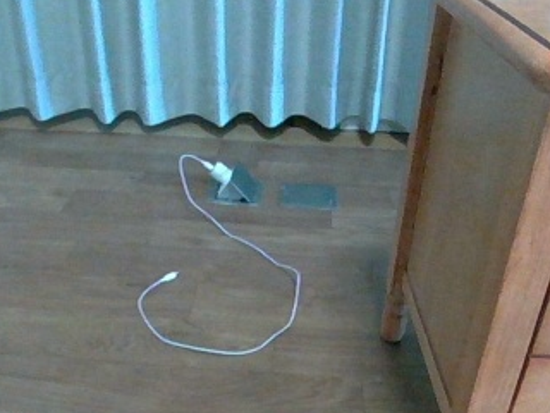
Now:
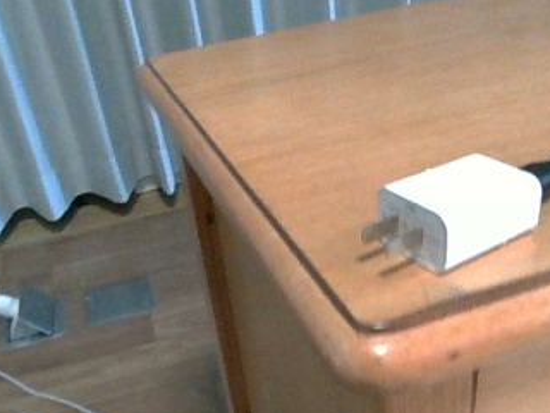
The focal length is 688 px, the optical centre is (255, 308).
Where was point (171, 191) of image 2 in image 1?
[372, 129]
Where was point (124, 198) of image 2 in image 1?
[331, 126]
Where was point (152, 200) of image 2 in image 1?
[351, 137]
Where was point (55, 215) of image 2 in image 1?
[272, 123]
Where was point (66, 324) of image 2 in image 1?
[262, 199]
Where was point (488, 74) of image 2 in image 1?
out of view
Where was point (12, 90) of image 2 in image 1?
[275, 8]
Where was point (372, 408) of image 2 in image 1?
[540, 115]
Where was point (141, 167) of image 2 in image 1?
[352, 107]
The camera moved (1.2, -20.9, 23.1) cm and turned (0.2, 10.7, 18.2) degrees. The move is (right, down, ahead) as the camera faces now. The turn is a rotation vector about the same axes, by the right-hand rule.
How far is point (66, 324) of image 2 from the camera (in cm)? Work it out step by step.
In image 1: (262, 199)
Lens distortion: small
Corrected for the turn = (262, 199) rotated by (-0.2, -10.7, -18.2) degrees = (99, 223)
Parallax in y = 223 - 324 = -101 px
Pixels from centre = 223 - 308 = -85 px
Depth = (focal length * move down - pixels from centre * move ahead) / parallax = (688 * (-20.9) - (-85) * 23.1) / (-101) = (-14379.2 - (-1963.5)) / (-101) = -12415.7 / (-101) = 122.9 cm
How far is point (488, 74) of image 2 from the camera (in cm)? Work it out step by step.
In image 1: out of view, so can't triangulate
Estimated depth ≈ 44.0 cm
